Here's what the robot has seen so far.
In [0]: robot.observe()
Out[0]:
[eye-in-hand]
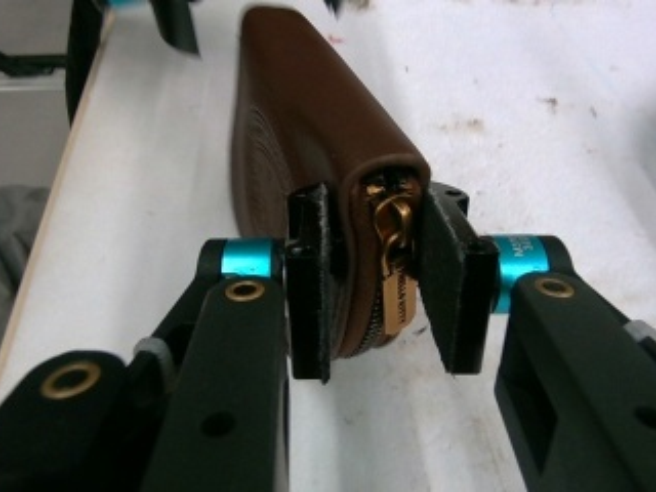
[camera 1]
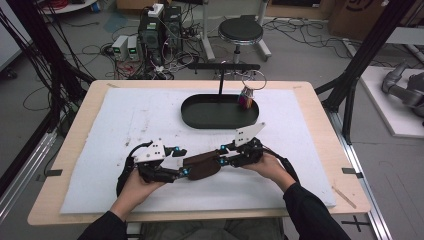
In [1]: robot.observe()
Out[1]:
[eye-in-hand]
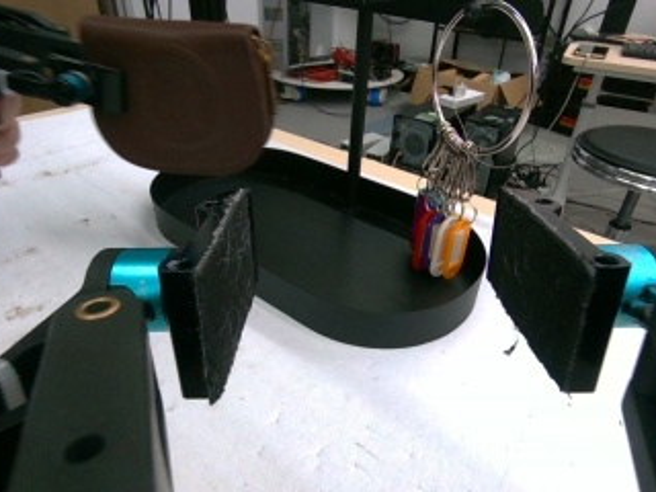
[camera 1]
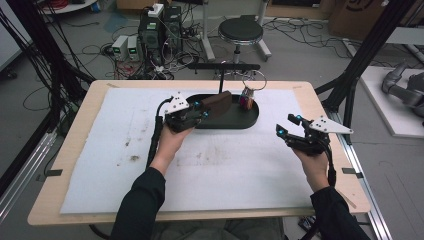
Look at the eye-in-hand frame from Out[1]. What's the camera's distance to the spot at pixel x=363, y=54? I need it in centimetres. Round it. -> 33
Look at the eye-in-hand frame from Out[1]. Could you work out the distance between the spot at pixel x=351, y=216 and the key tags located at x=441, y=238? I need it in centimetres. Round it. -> 12
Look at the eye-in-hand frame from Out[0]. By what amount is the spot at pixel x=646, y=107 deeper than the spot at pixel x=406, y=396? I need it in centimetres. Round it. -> 9
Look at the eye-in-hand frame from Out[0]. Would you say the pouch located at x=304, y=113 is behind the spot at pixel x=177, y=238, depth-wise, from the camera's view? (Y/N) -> N
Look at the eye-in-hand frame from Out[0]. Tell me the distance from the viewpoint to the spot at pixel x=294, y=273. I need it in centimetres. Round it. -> 8
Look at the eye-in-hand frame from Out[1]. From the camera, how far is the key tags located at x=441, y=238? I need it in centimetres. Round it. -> 30
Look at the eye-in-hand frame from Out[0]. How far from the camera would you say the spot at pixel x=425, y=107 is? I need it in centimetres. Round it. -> 24
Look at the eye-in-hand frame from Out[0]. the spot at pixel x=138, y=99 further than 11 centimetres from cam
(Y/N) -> Y
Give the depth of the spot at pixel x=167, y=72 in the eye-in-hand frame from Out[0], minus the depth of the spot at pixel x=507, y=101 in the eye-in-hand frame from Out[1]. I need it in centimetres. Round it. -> -204
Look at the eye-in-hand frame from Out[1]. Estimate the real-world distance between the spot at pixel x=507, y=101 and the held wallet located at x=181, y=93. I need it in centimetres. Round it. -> 239
